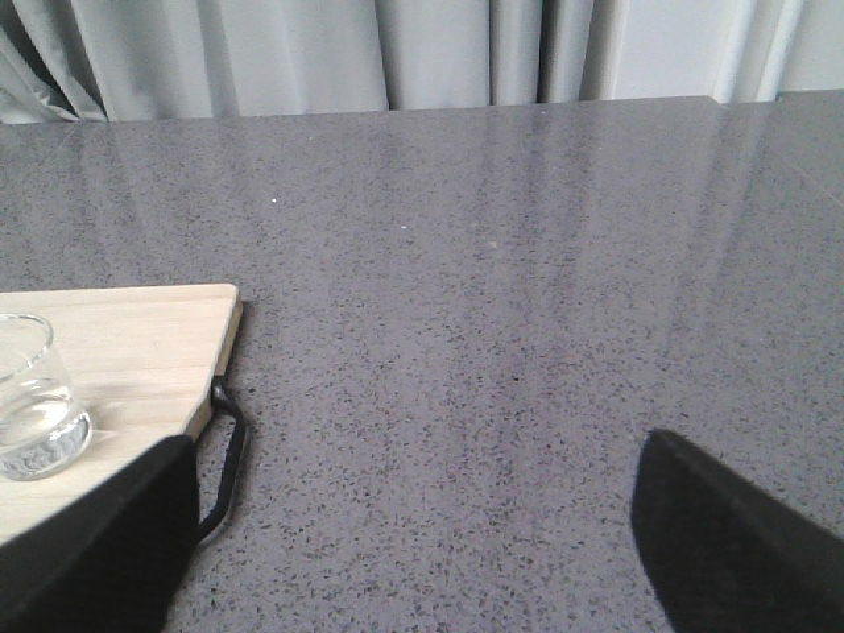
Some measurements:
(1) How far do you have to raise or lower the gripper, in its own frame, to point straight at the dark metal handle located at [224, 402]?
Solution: down 98 mm
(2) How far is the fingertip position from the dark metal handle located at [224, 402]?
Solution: about 247 mm
